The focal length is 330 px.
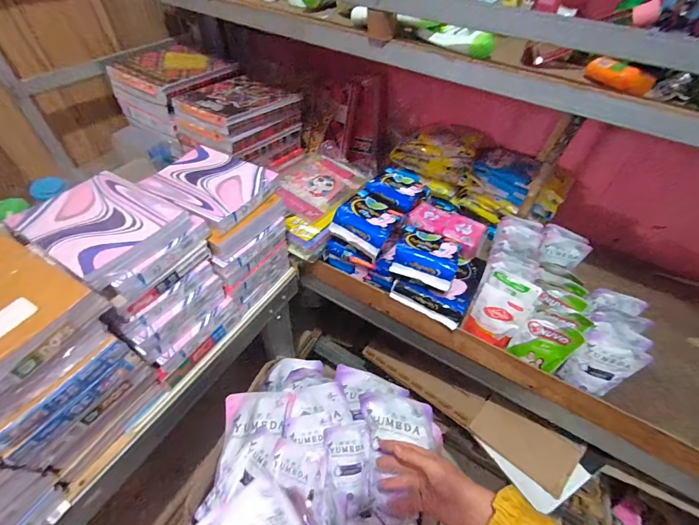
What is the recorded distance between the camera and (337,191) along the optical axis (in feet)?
2.83

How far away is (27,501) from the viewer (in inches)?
16.83

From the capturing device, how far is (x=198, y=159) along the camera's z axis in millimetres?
676

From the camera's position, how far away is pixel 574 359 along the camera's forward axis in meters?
0.58

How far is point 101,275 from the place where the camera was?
1.415 ft

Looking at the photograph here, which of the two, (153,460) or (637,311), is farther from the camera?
(153,460)

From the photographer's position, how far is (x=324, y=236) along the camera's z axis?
74.8cm

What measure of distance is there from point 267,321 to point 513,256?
54.7cm

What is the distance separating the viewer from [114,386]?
1.540 ft

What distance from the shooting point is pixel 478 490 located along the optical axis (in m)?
0.40

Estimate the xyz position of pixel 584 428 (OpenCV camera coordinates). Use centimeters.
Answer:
(44.1, 31.1, 62.5)

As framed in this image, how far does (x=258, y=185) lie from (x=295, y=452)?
48.3cm

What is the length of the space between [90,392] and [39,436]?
64mm

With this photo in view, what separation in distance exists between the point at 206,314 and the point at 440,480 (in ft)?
1.48

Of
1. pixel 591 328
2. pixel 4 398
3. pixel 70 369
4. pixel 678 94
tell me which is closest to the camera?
pixel 4 398

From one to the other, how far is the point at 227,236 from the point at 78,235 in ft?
0.66

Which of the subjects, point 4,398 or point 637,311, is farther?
point 637,311

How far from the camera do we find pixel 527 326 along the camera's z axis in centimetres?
59.9

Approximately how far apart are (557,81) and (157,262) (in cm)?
70.0

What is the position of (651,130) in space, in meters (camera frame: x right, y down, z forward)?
(0.438, -0.191, 0.483)

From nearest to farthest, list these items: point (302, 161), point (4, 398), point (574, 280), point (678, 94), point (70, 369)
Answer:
point (4, 398)
point (70, 369)
point (678, 94)
point (574, 280)
point (302, 161)

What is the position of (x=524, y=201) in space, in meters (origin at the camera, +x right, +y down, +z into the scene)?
(0.390, -0.136, 0.743)
